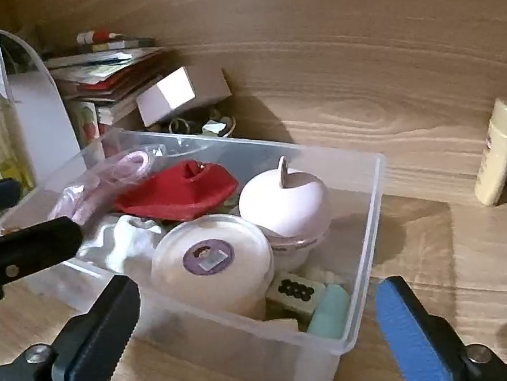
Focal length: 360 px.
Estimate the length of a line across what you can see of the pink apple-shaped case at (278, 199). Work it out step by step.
Real size ≈ 6.2 cm
Edges: (259, 173), (314, 247)
Size in pixels = √((314 - 259)² + (247 - 173)²) = 92 px
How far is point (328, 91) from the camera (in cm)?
34.5
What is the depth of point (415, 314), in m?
0.09
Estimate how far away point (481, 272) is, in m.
0.23
